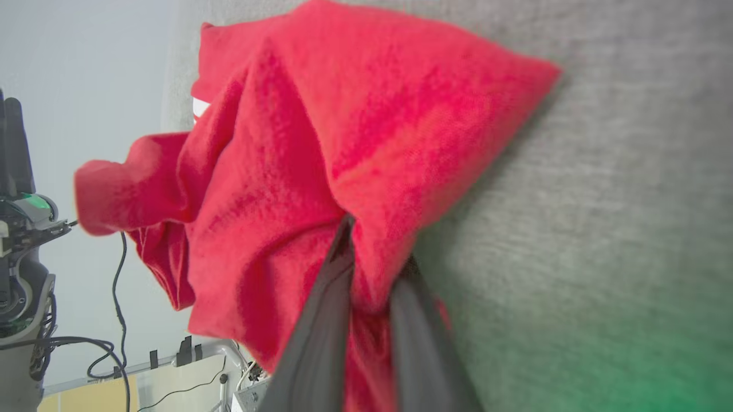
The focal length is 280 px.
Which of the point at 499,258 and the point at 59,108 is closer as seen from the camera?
the point at 499,258

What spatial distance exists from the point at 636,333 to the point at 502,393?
37mm

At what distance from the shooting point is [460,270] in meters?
0.076

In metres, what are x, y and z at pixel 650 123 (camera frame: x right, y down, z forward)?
(0.050, -0.014, 0.047)

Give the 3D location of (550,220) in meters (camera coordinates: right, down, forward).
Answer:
(0.040, 0.004, 0.060)

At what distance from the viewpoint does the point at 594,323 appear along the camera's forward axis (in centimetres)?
5.6

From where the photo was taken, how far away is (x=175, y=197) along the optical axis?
0.413 feet

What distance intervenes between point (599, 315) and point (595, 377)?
0.015m

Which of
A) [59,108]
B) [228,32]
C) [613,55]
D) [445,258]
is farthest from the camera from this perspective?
[59,108]

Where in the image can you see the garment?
(321, 142)

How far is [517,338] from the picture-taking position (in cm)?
6.8

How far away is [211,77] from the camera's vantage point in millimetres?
165

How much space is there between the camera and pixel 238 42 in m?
0.145

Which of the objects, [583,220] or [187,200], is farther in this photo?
[187,200]

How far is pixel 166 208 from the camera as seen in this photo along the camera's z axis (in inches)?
4.88

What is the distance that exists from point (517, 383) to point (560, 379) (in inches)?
0.42

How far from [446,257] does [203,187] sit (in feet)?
0.346

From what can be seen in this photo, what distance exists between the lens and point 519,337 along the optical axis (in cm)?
6.7
